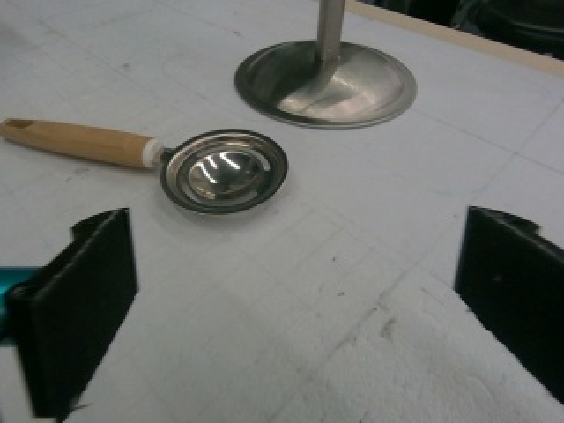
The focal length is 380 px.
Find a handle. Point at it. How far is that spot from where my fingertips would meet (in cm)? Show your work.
Where the fingertips would meet: at (285, 233), depth ~ 11.2 cm
Handle: at (108, 145), depth ~ 22.9 cm
Ahead = object depth - fingertip depth = 22.9 - 11.2 = 11.7 cm
Right of the fingertips ~ -9.7 cm
Down from the fingertips ~ -4.6 cm
Straight-line distance = sqrt(ahead**2 + right**2 + down**2) = sqrt(11.7**2 + (-9.7)**2 + (-4.6)**2) = 15.9 cm
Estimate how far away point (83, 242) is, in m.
0.077
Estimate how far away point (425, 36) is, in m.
0.367
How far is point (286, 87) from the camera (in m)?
0.295
